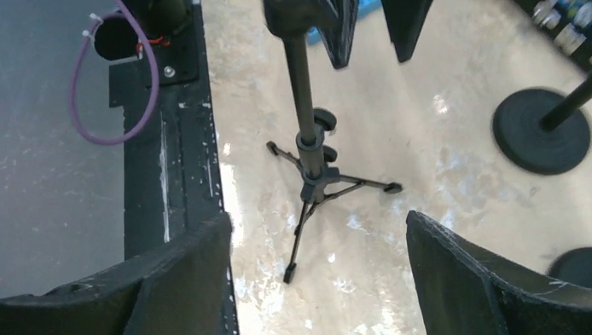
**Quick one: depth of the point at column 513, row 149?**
That's 0.403 m.

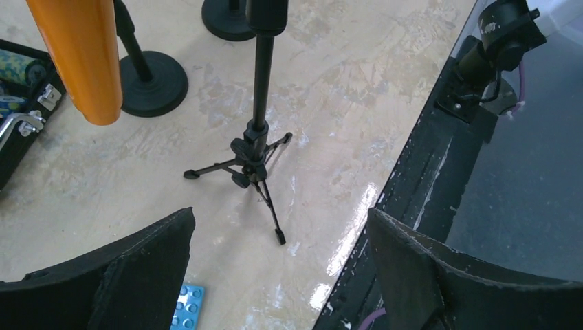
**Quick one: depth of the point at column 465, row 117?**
That's 0.505 m.

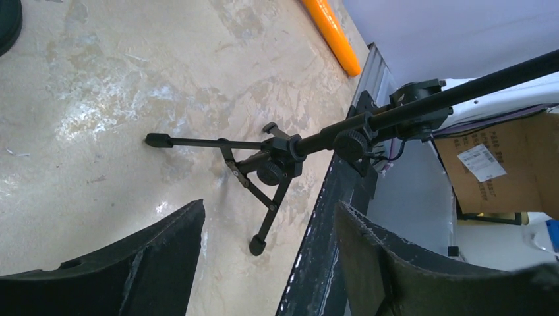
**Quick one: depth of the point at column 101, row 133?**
That's 0.227 m.

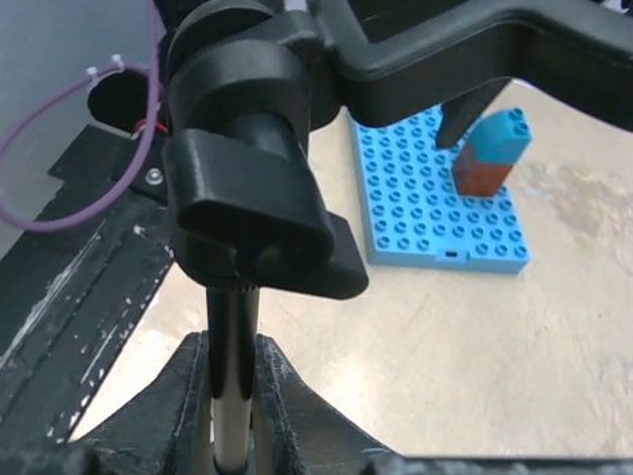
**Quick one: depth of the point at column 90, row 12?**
That's 0.587 m.

